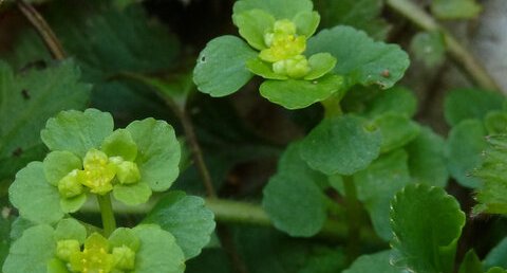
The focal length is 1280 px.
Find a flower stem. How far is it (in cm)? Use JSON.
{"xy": [107, 214], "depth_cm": 16.9}
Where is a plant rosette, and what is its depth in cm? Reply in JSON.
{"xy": [94, 164], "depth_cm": 16.7}
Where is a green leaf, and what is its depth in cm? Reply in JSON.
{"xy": [361, 56], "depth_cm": 18.4}
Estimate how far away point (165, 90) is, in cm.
21.9
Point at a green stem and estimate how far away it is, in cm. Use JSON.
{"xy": [353, 218], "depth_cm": 20.3}
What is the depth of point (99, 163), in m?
0.167
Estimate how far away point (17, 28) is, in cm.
25.5
